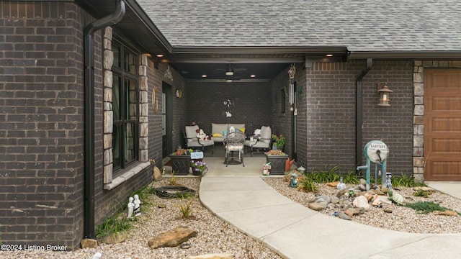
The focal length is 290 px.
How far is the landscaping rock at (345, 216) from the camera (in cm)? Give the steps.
Edges: (337, 214), (351, 218)
Actual span ≈ 20.8 cm
Apparent span = sqrt((351 - 337)^2 + (218 - 214)^2) = 15 px
Depth = focal length * actual span / apparent span = 290 * 20.8 / 15 = 402.1 cm
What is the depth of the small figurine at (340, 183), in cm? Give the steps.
Edges: (341, 176), (341, 190)
Actual span ≈ 27.0 cm
Apparent span = 190 - 176 = 14 px
Depth = focal length * actual span / apparent span = 290 * 27.0 / 14 = 559.3 cm
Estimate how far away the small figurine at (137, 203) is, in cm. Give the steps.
Edges: (137, 194), (137, 215)
Actual span ≈ 30.8 cm
Apparent span = 215 - 194 = 21 px
Depth = focal length * actual span / apparent span = 290 * 30.8 / 21 = 425.3 cm
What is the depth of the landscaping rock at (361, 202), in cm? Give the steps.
Edges: (352, 203), (369, 204)
Actual span ≈ 26.1 cm
Apparent span = sqrt((369 - 352)^2 + (204 - 203)^2) = 17 px
Depth = focal length * actual span / apparent span = 290 * 26.1 / 17 = 445.2 cm
